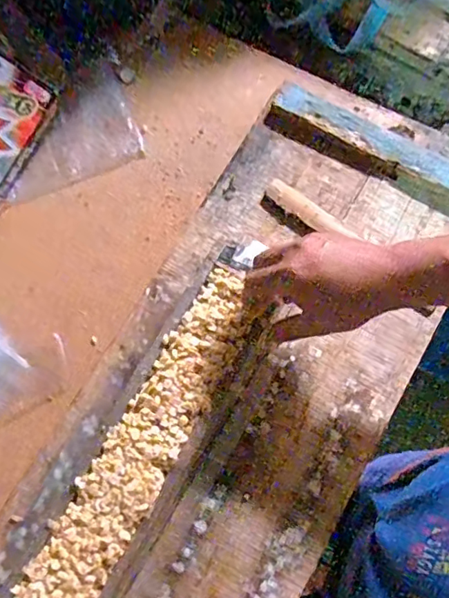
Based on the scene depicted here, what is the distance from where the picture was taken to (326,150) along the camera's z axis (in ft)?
2.073

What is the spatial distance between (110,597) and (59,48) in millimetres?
608

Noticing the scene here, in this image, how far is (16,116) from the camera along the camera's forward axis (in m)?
0.630

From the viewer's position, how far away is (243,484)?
1.589 feet

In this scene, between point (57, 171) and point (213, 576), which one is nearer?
point (213, 576)

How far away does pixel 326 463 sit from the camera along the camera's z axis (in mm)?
493

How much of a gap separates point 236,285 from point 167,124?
10.29 inches

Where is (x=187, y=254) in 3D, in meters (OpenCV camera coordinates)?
(-0.039, -0.044, 0.589)

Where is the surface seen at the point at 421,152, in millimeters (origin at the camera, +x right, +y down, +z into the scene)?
(224, -162, 624)

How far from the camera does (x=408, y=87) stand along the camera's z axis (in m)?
0.731

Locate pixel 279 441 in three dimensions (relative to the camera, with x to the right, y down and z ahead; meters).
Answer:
(0.054, 0.141, 0.502)

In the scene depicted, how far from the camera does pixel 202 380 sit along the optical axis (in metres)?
0.491

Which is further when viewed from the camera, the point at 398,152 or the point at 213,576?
the point at 398,152

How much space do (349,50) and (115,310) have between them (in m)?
0.455

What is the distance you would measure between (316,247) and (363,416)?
18.1 centimetres

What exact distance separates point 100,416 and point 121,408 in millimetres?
40

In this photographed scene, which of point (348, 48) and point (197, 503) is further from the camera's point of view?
point (348, 48)

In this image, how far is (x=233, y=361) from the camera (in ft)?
1.640

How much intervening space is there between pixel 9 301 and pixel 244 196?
28.3cm

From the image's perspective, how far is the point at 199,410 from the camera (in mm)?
482

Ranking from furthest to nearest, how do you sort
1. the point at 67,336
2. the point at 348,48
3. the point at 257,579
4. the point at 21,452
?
1. the point at 348,48
2. the point at 67,336
3. the point at 21,452
4. the point at 257,579

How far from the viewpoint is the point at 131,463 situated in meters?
0.459

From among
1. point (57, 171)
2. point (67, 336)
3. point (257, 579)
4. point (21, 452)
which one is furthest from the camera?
point (57, 171)
